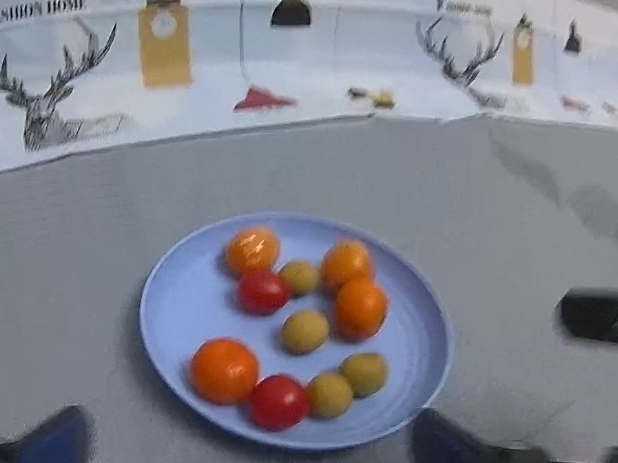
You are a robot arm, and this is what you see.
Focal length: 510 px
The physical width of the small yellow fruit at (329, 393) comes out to 25mm.
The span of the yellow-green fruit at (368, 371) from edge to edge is 25mm.
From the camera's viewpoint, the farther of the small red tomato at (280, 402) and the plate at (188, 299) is the plate.
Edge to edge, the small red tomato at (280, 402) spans 32mm.
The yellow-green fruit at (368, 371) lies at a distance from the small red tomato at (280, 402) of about 57mm.
